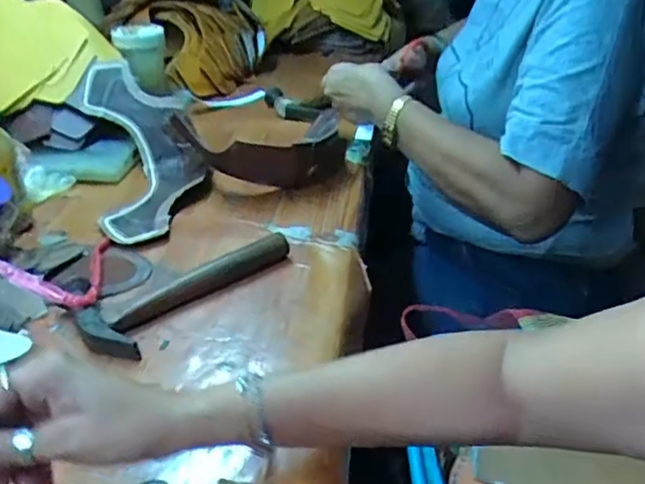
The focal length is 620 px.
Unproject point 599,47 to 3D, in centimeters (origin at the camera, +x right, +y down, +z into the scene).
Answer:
(28.1, -19.7, 62.6)

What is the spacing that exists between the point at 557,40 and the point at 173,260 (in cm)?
45.6

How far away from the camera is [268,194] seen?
0.757 metres

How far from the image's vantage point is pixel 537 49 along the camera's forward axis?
64.0cm

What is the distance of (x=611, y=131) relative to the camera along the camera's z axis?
0.660 metres

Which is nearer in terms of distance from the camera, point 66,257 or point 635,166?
point 66,257

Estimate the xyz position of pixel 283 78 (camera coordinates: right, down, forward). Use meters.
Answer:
(-0.081, -0.338, 1.275)

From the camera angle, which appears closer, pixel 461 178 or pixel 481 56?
pixel 461 178

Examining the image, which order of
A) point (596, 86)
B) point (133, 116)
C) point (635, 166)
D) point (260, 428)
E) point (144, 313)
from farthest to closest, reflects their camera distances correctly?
point (133, 116) > point (635, 166) > point (596, 86) > point (144, 313) > point (260, 428)

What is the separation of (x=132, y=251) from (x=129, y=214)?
78 mm

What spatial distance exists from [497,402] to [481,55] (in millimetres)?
519

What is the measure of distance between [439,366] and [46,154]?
656 millimetres

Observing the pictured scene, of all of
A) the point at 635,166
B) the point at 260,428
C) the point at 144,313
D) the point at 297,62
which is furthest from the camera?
the point at 297,62

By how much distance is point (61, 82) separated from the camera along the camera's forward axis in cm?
85.9

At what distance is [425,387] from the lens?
1.283 feet

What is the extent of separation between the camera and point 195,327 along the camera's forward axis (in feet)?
1.813

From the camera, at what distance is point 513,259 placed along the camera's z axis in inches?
31.91

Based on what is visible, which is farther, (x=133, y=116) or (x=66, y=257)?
(x=133, y=116)

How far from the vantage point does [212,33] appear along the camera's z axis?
3.743 ft

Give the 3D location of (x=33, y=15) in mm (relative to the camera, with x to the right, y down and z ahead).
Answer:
(-417, -325, 888)

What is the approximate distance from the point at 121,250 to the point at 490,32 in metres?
0.529

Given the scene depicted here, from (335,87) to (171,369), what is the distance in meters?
0.402

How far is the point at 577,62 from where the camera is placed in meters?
0.605
